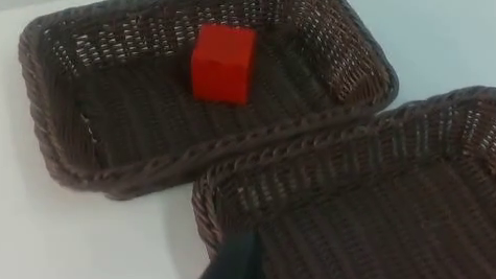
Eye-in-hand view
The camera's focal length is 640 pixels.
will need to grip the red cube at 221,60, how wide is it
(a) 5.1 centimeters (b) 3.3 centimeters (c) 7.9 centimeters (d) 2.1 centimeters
a
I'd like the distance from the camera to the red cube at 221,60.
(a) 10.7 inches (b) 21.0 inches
b
